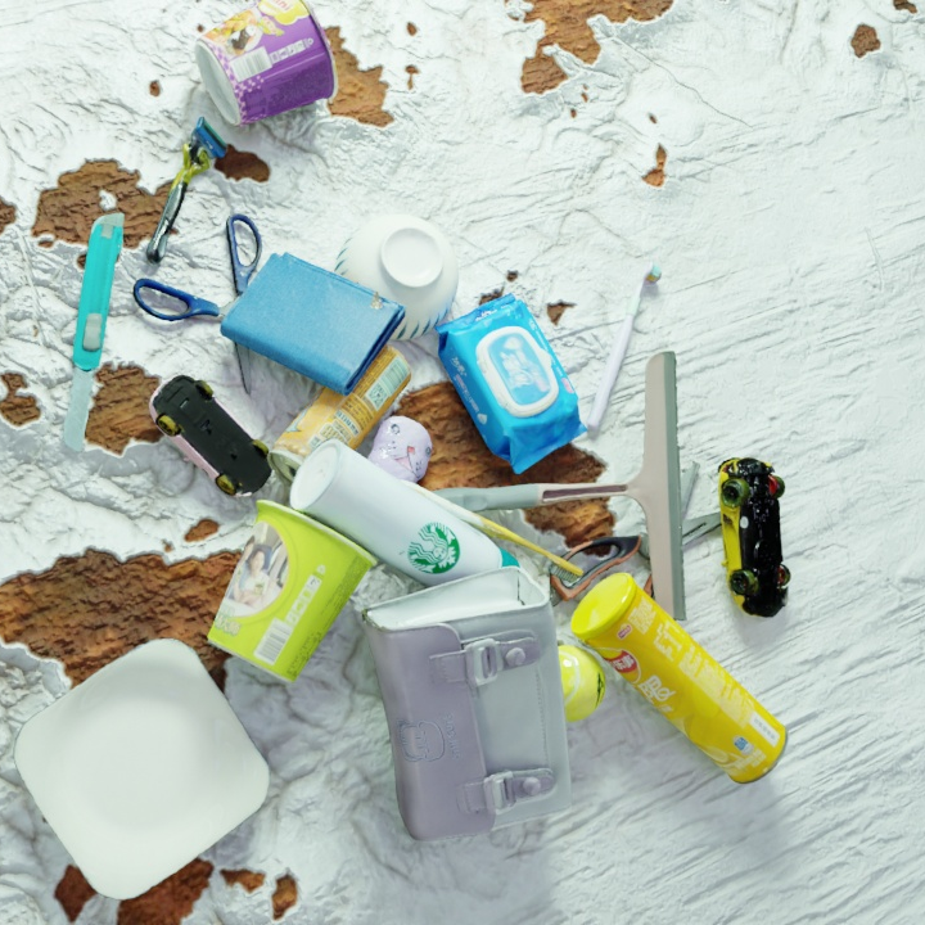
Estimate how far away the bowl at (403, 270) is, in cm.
108.0
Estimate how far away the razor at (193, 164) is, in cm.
106.1
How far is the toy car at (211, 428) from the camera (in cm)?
101.0
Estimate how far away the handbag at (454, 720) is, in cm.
95.5
